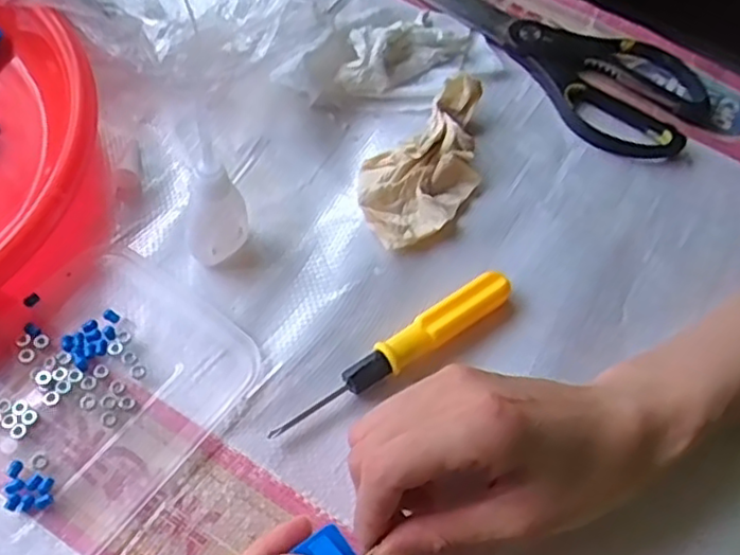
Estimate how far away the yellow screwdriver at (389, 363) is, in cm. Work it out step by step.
Edges: (267, 437), (508, 281)
True size across the view ≈ 14.1 cm
Apparent size = √((508 - 267)² + (437 - 281)²) = 287 px
Focal length ≈ 700 px
Depth = focal length × true size / apparent size = 700 × 14.1 / 287 = 34.4 cm
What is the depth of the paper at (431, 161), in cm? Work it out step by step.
Edges: (359, 206), (482, 86)
True size across the view ≈ 9.7 cm
Apparent size = √((482 - 359)² + (206 - 86)²) = 172 px
Depth = focal length × true size / apparent size = 700 × 9.7 / 172 = 39.5 cm
